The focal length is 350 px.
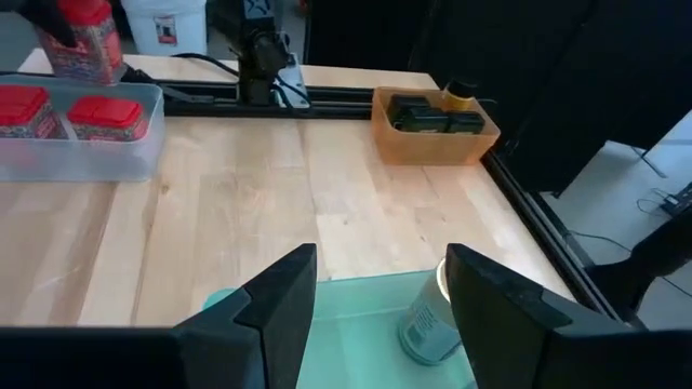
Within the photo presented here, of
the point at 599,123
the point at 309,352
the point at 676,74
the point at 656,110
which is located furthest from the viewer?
the point at 656,110

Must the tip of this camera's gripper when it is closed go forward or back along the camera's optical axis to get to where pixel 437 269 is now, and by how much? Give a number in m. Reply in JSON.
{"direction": "forward", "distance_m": 0.176}

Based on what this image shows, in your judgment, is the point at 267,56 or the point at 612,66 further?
the point at 612,66

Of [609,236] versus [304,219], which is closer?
[304,219]

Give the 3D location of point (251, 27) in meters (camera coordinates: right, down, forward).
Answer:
(-0.128, -0.222, 0.457)

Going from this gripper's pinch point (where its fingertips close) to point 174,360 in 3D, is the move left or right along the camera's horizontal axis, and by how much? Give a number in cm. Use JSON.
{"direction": "left", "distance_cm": 2.9}

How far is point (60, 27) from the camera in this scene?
0.337 metres

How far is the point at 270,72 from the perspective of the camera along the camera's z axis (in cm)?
51.2

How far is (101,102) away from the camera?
396 mm

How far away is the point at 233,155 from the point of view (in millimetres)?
497

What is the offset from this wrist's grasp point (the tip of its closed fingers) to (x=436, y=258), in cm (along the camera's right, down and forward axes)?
(9.8, 5.9, 32.6)

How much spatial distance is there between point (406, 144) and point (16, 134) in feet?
1.503

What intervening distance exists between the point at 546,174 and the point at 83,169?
185.7 cm

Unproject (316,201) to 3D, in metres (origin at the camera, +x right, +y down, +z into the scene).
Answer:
(-0.043, 0.007, 0.464)

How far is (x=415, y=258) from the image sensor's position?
42.9 centimetres

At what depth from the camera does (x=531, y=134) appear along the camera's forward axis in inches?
59.50

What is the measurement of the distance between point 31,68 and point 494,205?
0.748 metres

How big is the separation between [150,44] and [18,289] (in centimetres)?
189.8

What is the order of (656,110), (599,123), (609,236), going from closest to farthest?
(599,123) < (609,236) < (656,110)

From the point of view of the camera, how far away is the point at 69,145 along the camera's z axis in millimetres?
377

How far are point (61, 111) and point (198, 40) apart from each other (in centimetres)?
172.2

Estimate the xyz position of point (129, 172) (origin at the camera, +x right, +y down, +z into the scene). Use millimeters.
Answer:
(-264, -29, 419)

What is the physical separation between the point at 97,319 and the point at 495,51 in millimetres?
1333

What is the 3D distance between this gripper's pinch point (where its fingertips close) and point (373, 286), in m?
0.231

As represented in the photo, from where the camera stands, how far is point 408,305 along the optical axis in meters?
0.376

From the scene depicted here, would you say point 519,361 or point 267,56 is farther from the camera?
point 267,56

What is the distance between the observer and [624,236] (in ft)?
5.926
